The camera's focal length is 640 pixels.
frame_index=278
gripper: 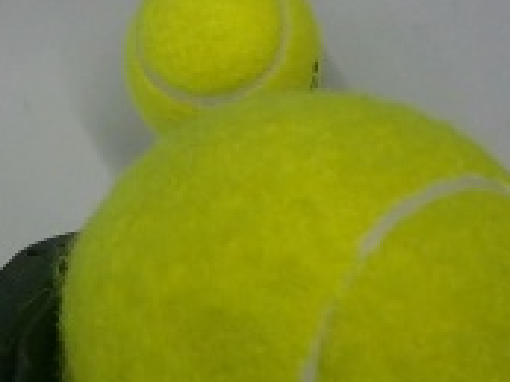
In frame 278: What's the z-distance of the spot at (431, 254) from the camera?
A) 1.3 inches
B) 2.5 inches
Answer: B) 2.5 inches
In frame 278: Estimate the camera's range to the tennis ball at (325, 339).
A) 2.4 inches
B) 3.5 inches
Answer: A) 2.4 inches
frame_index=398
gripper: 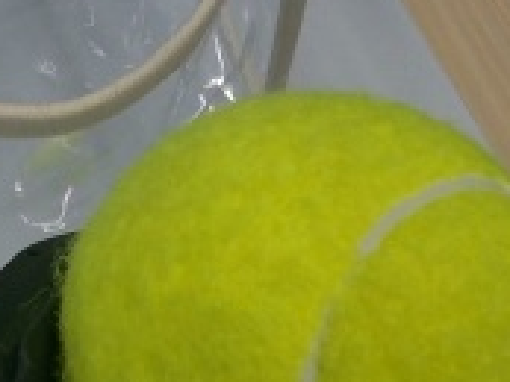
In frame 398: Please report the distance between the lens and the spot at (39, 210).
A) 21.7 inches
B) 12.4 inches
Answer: B) 12.4 inches
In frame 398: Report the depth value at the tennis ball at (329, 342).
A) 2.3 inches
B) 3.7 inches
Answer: A) 2.3 inches
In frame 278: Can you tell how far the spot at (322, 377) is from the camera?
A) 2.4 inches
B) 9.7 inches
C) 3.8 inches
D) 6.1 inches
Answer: A) 2.4 inches
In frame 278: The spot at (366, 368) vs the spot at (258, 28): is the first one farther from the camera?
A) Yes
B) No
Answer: B) No
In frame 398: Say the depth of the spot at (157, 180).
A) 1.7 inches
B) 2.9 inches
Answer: B) 2.9 inches
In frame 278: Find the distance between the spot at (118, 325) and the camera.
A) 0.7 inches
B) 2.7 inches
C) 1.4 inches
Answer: B) 2.7 inches
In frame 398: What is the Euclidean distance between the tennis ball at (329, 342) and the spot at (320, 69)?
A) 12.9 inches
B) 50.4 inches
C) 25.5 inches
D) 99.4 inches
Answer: A) 12.9 inches
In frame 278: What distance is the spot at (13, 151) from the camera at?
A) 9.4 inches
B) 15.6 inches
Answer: A) 9.4 inches
